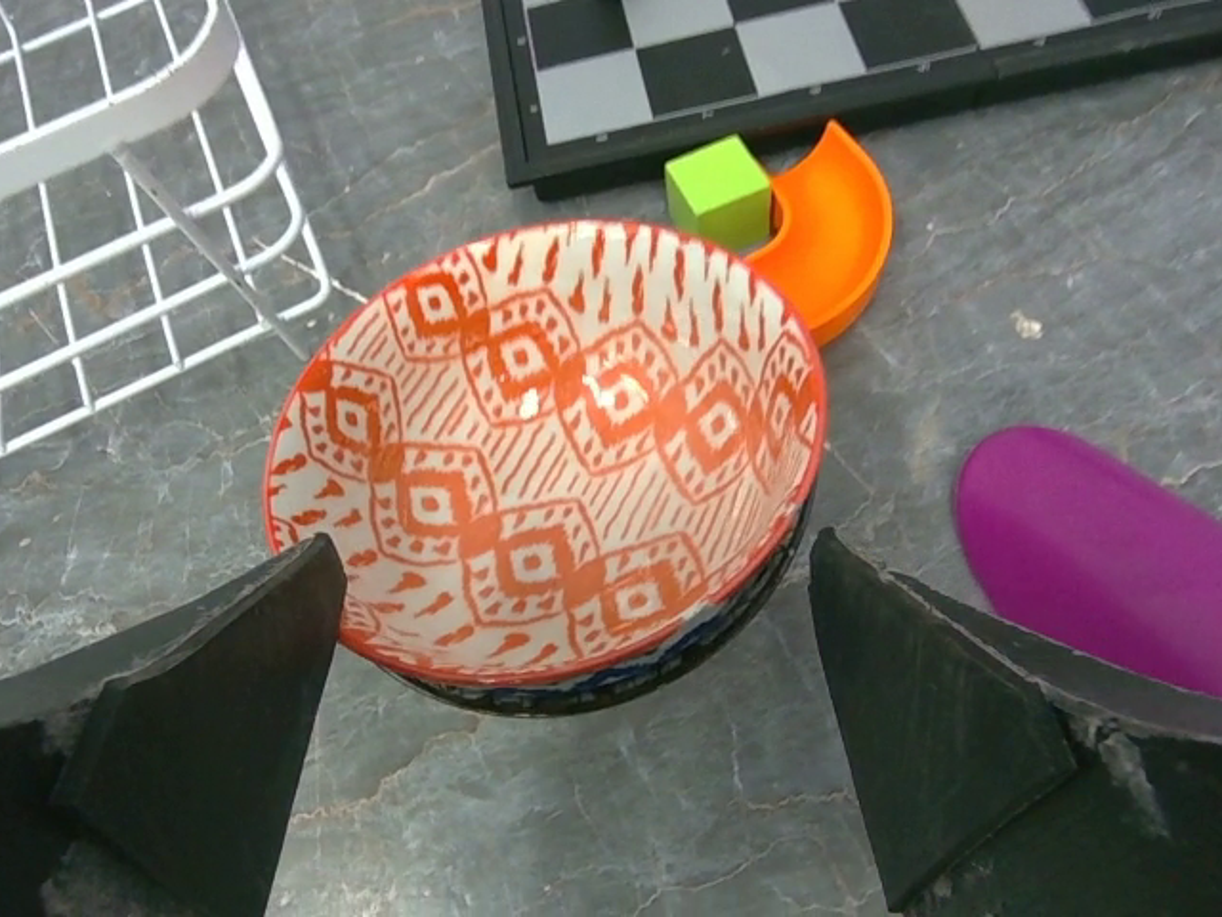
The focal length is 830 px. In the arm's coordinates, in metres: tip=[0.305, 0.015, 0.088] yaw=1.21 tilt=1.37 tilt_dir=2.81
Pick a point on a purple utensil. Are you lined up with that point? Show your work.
Purple utensil: at (1152, 574)
Where the gripper would land, going straight down: (601, 618)
Gap right in the image ≈ 0.123 m
Gap up in the image ≈ 0.009 m
Image right, in the arm's axes = (cos(yaw), sin(yaw)) = (cos(1.21), sin(1.21)) = (0.353, 0.936)
Image up, in the arm's axes = (-sin(yaw), cos(yaw)) = (-0.936, 0.353)
Move = gap right × image right + gap up × image up = 0.123 × (0.353, 0.936) + 0.009 × (-0.936, 0.353) = (0.035, 0.118) m
Target = tip + move = (0.305, 0.015) + (0.035, 0.118) = (0.340, 0.133) m
Length of the move = √(0.035² + 0.118²) = 0.123 m
Lined up (within 0.02 m)? 0.123 ≥ 0.02, so no
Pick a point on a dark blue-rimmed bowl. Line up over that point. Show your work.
Dark blue-rimmed bowl: at (617, 679)
Where the gripper would land, going straight down: (601, 618)
Gap right in the image ≈ 0.007 m
Gap up in the image ≈ -0.022 m
Image right, in the arm's axes = (cos(yaw), sin(yaw)) = (cos(1.21), sin(1.21)) = (0.353, 0.936)
Image up, in the arm's axes = (-sin(yaw), cos(yaw)) = (-0.936, 0.353)
Move = gap right × image right + gap up × image up = 0.007 × (0.353, 0.936) + (-0.022) × (-0.936, 0.353) = (0.023, -0.001) m
Target = tip + move = (0.305, 0.015) + (0.023, -0.001) = (0.328, 0.014) m
Length of the move = √(0.023² + (-0.001)²) = 0.023 m
Lined up to begin with (within 0.02 m)? 0.023 ≥ 0.02, so no
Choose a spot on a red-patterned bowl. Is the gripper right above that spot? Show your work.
Red-patterned bowl: at (541, 440)
Where the gripper would land, going straight down: (601, 618)
Gap right in the image ≈ -0.017 m
Gap up in the image ≈ 0.053 m
Image right, in the arm's axes = (cos(yaw), sin(yaw)) = (cos(1.21), sin(1.21)) = (0.353, 0.936)
Image up, in the arm's axes = (-sin(yaw), cos(yaw)) = (-0.936, 0.353)
Move = gap right × image right + gap up × image up = -0.017 × (0.353, 0.936) + 0.053 × (-0.936, 0.353) = (-0.056, 0.003) m
Target = tip + move = (0.305, 0.015) + (-0.056, 0.003) = (0.249, 0.018) m
Length of the move = √((-0.056)² + 0.003²) = 0.056 m
Lined up (within 0.02 m)? 0.056 ≥ 0.02, so no
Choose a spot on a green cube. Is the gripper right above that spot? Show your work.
Green cube: at (718, 191)
Where the gripper would land, going straight down: (601, 618)
Gap right in the image ≈ 0.035 m
Gap up in the image ≈ 0.133 m
Image right, in the arm's axes = (cos(yaw), sin(yaw)) = (cos(1.21), sin(1.21)) = (0.353, 0.936)
Image up, in the arm's axes = (-sin(yaw), cos(yaw)) = (-0.936, 0.353)
Move = gap right × image right + gap up × image up = 0.035 × (0.353, 0.936) + 0.133 × (-0.936, 0.353) = (-0.112, 0.080) m
Target = tip + move = (0.305, 0.015) + (-0.112, 0.080) = (0.193, 0.095) m
Length of the move = √((-0.112)² + 0.080²) = 0.138 m
Lined up (within 0.02 m)? 0.138 ≥ 0.02, so no
